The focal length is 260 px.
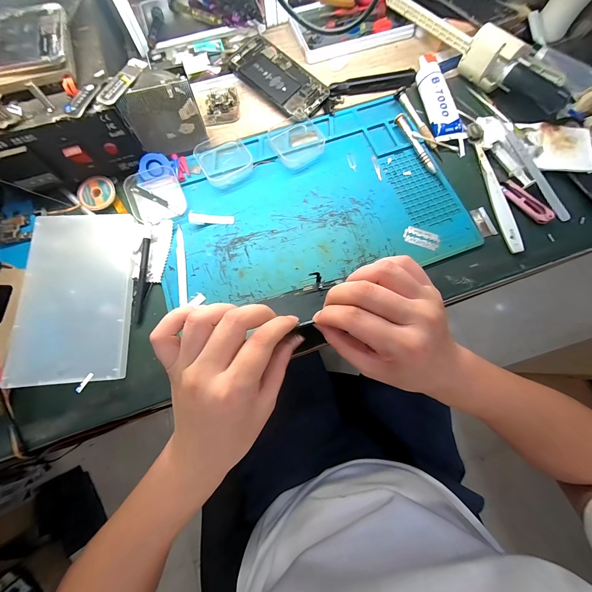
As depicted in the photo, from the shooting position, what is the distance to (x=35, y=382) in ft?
0.832

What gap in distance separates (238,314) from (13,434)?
27.3cm

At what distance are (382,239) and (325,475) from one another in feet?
1.114

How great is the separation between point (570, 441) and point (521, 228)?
223 millimetres

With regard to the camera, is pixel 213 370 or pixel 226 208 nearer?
pixel 213 370

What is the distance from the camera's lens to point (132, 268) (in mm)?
297

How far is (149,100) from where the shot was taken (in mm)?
278

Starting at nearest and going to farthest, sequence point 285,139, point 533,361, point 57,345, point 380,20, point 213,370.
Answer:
1. point 213,370
2. point 57,345
3. point 285,139
4. point 380,20
5. point 533,361

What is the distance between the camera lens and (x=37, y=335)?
263mm

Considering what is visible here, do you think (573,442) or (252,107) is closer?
(573,442)

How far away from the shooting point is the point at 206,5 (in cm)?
41.3

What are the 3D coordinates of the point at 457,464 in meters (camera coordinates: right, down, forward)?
(0.290, 0.303, 0.463)

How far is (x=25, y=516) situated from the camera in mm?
828

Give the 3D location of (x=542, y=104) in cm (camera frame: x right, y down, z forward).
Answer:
(31.8, -24.7, 33.2)

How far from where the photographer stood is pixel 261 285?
30.1 cm

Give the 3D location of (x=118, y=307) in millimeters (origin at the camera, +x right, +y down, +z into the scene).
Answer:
(-194, 12, 281)

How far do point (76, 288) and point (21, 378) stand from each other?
0.322 ft

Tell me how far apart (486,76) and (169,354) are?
526 millimetres

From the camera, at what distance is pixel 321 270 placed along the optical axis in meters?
0.305

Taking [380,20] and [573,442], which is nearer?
[573,442]

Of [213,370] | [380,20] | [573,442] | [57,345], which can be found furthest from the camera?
[380,20]

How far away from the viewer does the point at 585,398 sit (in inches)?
28.42

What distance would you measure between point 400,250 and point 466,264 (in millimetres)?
78
